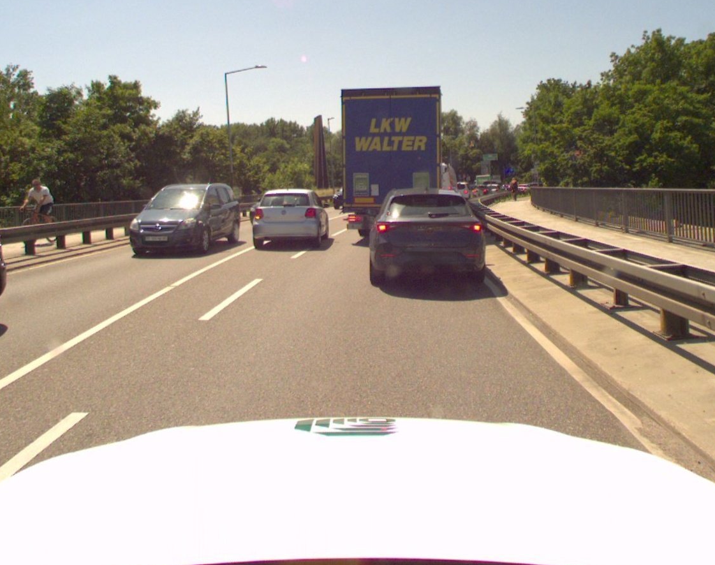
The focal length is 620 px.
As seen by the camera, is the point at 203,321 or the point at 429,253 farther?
the point at 429,253

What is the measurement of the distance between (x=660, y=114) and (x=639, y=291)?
55074mm

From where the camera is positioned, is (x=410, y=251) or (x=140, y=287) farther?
(x=140, y=287)

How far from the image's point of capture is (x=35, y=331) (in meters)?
6.62

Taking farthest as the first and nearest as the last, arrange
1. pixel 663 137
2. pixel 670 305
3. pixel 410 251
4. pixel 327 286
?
pixel 663 137
pixel 327 286
pixel 410 251
pixel 670 305

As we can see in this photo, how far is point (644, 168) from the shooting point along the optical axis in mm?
47021

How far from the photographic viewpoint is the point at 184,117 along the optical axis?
38740 millimetres

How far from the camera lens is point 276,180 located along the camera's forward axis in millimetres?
46517

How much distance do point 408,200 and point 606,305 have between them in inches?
127

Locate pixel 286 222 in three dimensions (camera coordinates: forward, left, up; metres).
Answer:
(14.66, 1.74, 1.43)

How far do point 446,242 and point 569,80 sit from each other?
2818 inches

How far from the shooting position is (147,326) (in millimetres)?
6753

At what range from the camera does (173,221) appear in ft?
45.4

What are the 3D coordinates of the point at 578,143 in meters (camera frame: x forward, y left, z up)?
(47.97, -17.17, 10.80)

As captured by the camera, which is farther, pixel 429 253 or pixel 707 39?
pixel 707 39

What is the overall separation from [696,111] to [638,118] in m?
7.61

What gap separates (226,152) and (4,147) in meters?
14.4

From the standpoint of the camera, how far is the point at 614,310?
6662 millimetres

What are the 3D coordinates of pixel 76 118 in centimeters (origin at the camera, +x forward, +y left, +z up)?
(3239, 1552, 884)

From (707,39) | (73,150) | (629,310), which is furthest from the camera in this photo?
(707,39)

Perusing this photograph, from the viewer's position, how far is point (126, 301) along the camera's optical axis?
8.28 meters

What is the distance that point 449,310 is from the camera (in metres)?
7.46

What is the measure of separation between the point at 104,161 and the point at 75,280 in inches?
1029
